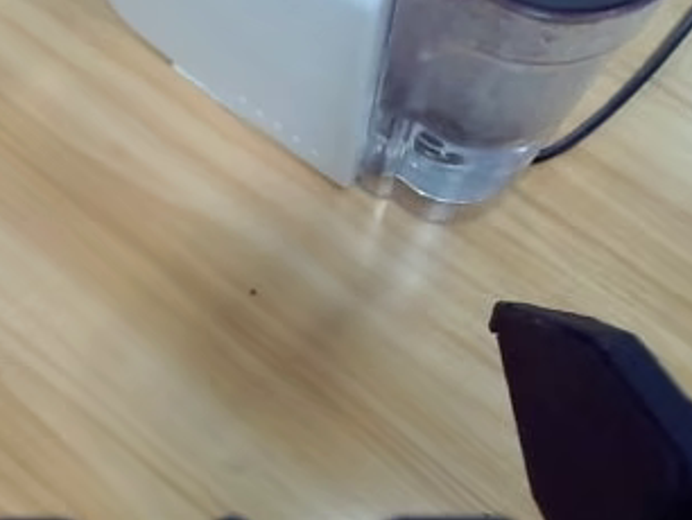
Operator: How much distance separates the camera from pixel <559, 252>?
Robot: Approx. 37.0 cm.
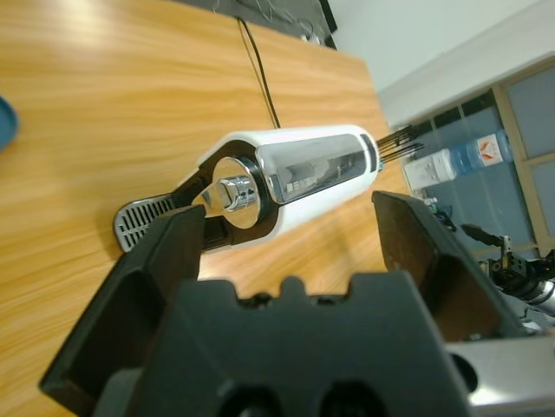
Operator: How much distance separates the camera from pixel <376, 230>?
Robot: Approx. 74.9 cm.
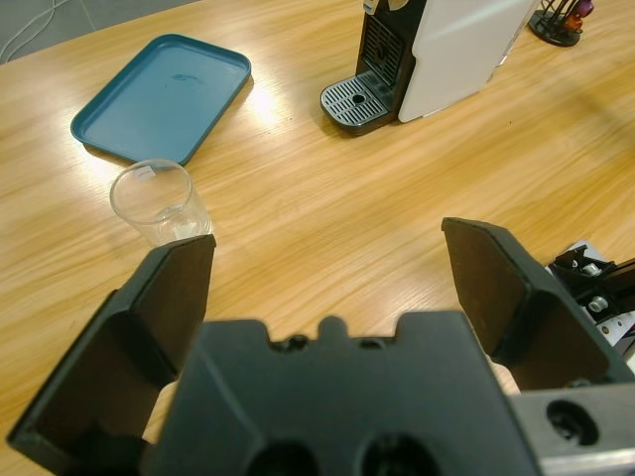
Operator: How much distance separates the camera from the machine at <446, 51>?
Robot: Approx. 35.2 cm.
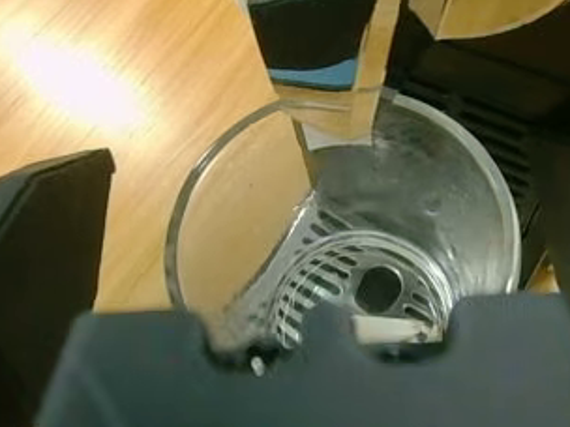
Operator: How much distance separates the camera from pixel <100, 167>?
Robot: Approx. 11.5 cm.
